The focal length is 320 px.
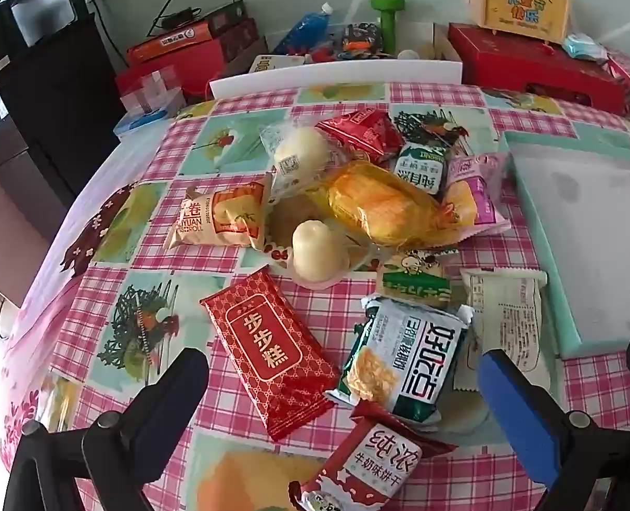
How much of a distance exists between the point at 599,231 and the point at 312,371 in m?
0.276

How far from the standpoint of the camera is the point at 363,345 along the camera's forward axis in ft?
0.531

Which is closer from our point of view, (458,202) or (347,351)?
(347,351)

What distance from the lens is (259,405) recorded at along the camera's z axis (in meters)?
0.177

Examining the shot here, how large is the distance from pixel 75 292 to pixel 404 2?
753 mm

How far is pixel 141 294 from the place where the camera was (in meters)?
0.256

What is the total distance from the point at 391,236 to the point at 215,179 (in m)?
0.214

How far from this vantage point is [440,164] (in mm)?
255

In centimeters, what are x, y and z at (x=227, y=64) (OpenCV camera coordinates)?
(-18.0, -37.5, 53.4)

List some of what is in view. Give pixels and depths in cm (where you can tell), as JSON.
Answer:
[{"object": "red-white milk biscuit packet", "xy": [368, 474], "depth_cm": 13.1}, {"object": "long red packet", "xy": [267, 352], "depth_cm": 19.6}, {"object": "blue bottle", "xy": [306, 27], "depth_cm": 55.1}, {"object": "green dumbbell", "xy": [386, 20], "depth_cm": 53.3}, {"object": "black cabinet", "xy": [56, 99]}, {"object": "green-white packet", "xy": [405, 355], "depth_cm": 15.5}]

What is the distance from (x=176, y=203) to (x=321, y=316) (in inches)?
8.39

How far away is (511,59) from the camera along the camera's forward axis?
0.376 m

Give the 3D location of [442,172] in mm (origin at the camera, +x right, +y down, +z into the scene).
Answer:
(110, -73, 256)

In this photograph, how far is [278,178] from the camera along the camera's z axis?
0.904 feet

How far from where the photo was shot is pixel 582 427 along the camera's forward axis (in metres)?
0.049

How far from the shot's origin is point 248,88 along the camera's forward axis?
457 mm

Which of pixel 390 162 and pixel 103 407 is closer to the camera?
pixel 103 407

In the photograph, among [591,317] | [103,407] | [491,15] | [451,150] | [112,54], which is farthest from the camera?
[112,54]
